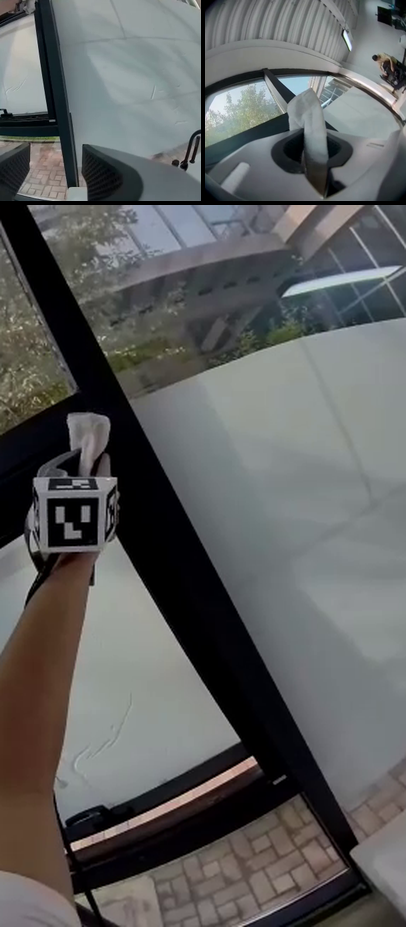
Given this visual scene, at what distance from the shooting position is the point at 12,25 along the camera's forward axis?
0.408 metres

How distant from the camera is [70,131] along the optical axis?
466mm

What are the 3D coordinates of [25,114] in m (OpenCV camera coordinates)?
(-0.479, 0.102, 0.529)

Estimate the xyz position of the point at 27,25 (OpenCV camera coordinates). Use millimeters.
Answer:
(-424, -511, 441)

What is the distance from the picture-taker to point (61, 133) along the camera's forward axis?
0.452 metres

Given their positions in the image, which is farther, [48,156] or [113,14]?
[48,156]

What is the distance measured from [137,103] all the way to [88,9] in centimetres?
63.1

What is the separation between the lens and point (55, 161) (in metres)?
1.360

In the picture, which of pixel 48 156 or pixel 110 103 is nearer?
pixel 110 103

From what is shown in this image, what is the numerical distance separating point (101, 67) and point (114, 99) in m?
0.194

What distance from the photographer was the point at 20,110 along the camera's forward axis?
52.7 centimetres

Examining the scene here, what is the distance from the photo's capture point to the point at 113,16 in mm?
555

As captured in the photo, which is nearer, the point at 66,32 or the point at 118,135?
the point at 66,32

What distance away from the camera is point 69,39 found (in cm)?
49.9

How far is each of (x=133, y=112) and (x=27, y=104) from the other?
669 millimetres

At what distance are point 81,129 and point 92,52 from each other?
440 millimetres

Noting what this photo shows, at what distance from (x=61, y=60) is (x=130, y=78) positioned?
1.297 feet

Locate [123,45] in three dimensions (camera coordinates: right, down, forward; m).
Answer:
(0.149, -0.310, 0.581)

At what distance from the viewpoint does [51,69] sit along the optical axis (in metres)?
0.415

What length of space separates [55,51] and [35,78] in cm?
23.8

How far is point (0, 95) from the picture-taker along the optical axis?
18.62 inches
